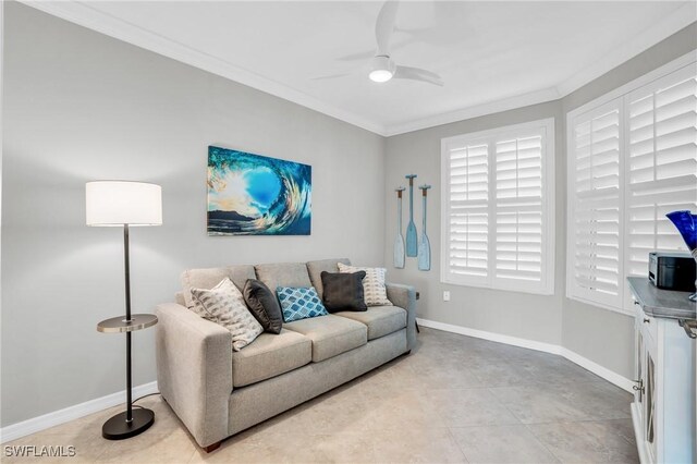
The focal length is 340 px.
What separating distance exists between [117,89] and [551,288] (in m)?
4.22

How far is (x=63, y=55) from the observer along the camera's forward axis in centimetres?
220

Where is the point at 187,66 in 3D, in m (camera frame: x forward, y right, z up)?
(2.78, -1.32, 1.35)

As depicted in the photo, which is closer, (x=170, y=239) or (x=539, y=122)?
(x=170, y=239)

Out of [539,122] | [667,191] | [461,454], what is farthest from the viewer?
[539,122]

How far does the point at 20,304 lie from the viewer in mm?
2055

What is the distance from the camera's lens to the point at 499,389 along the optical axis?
8.86 ft

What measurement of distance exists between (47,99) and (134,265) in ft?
3.90

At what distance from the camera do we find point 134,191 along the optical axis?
205 centimetres

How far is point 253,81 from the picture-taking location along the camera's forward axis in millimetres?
3197

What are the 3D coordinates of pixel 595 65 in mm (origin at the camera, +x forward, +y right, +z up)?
(2941, 2144, 1443)

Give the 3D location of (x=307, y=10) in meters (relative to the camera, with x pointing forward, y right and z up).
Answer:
(2.24, -0.27, 1.47)

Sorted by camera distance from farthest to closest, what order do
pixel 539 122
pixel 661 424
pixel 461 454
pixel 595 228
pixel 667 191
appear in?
1. pixel 539 122
2. pixel 595 228
3. pixel 667 191
4. pixel 461 454
5. pixel 661 424

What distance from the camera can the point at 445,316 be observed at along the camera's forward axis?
4.25 m

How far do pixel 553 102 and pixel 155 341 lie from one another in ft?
14.1

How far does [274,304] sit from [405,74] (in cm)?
196

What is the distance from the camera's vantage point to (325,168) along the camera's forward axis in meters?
4.00

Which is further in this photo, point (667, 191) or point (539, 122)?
point (539, 122)

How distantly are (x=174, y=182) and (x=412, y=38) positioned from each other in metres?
2.16

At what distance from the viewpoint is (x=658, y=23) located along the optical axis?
2.37m

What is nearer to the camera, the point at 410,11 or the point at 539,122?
the point at 410,11

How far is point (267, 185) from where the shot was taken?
10.9ft

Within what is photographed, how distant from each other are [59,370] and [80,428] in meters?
0.39
